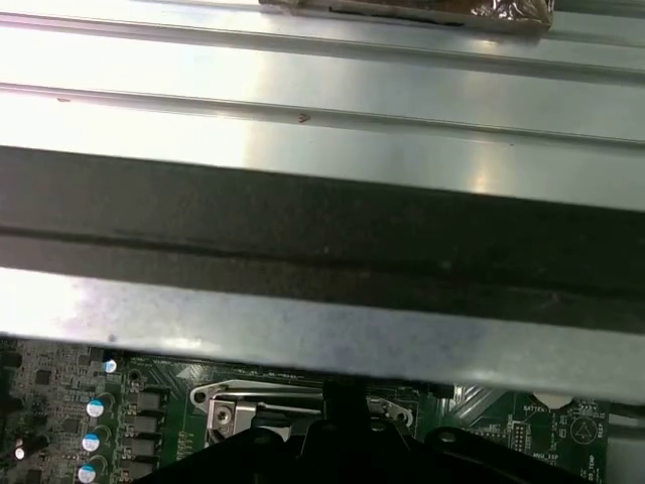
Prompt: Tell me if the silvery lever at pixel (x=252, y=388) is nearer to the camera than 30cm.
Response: yes

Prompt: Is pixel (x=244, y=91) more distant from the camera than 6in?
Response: yes

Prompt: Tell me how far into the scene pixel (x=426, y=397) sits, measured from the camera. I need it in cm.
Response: 18.4cm

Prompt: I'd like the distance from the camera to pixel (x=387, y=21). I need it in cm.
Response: 22.0cm

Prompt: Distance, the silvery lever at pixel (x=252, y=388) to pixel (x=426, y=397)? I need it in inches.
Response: 3.2in

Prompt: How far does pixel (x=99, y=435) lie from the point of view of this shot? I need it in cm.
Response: 18.1cm

